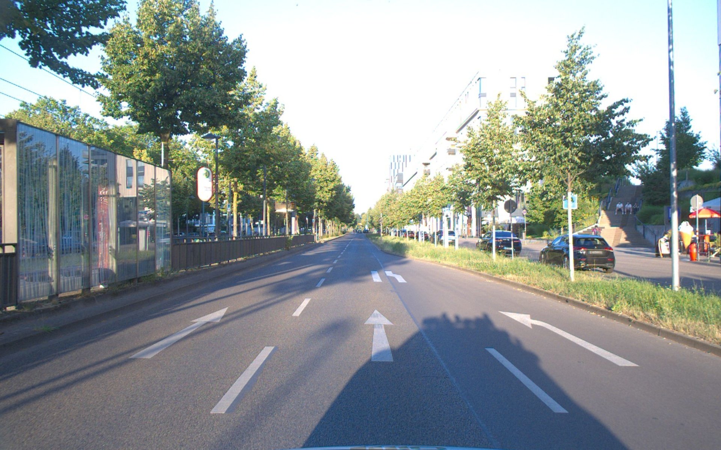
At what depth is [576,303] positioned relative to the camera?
13.4 metres

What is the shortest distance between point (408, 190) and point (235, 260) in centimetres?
4548

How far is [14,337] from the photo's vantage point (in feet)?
25.6

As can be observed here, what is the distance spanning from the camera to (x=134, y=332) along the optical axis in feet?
30.4

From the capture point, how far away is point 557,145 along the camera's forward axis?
1747cm

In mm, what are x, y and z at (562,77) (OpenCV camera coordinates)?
(5471, -3844, 16930)

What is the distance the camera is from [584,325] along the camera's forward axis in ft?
34.8

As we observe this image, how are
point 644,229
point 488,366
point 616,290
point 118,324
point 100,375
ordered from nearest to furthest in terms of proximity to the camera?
point 100,375 < point 488,366 < point 118,324 < point 616,290 < point 644,229

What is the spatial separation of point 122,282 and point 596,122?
40.8ft

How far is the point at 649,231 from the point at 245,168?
3429 cm

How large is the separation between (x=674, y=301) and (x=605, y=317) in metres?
1.23

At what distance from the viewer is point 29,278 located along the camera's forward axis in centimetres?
947

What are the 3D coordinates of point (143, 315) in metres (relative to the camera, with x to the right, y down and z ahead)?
(-4.05, 1.64, 11.02)

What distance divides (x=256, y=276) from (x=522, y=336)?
41.8 feet

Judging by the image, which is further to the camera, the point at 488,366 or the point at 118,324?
the point at 118,324

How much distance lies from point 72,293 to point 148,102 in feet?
24.8

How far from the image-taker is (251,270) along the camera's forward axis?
76.9ft

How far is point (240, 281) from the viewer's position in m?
18.7

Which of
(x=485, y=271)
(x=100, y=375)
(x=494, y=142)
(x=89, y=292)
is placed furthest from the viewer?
(x=494, y=142)

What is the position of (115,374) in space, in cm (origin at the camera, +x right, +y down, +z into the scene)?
(-270, 158, 653)

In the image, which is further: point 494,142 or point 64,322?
point 494,142

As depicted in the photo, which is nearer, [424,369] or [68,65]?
[424,369]

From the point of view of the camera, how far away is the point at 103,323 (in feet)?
32.4
